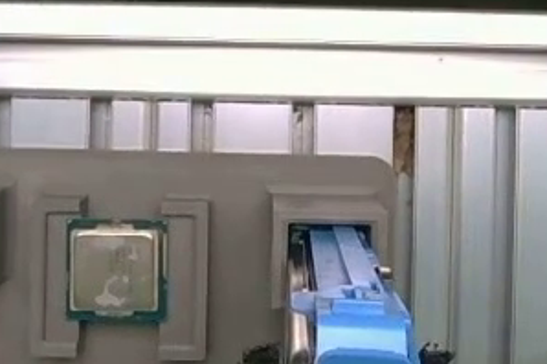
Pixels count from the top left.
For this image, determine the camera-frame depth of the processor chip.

roughly 26.5cm

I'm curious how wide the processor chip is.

roughly 3.5cm

